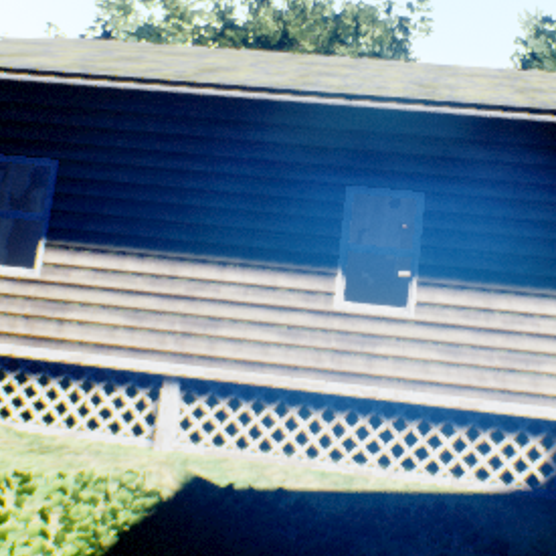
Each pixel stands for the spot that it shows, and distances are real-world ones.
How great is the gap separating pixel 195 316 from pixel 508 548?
4.58 m

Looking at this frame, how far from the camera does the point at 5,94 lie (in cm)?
953

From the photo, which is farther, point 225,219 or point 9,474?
point 225,219

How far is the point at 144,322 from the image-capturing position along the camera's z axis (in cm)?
912

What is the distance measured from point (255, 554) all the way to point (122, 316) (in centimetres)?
517

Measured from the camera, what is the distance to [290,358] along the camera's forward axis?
341 inches

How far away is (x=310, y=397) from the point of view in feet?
28.5

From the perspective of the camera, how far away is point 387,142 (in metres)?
8.22

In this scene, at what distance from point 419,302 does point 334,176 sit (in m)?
1.95

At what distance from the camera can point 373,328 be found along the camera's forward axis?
8.37 m

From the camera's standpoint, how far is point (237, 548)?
15.0 feet

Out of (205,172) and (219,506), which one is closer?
(219,506)

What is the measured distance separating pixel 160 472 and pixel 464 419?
3.86 metres

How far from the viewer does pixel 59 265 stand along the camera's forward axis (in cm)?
940

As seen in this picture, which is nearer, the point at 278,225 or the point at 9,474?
the point at 9,474

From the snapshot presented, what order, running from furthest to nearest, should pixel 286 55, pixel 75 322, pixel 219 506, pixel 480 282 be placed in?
pixel 286 55
pixel 75 322
pixel 480 282
pixel 219 506

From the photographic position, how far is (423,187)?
8.13m

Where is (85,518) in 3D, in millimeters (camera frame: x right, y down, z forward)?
(-1208, 1528, 4993)

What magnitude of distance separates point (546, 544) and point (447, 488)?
1.58m

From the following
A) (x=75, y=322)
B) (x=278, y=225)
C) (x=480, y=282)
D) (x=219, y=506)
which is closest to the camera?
(x=219, y=506)

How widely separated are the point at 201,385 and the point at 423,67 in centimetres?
715

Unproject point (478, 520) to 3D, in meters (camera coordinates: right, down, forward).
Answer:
(2.20, 2.56, 7.30)

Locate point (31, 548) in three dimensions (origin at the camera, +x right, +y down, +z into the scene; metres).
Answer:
(-1.43, 1.58, 4.68)
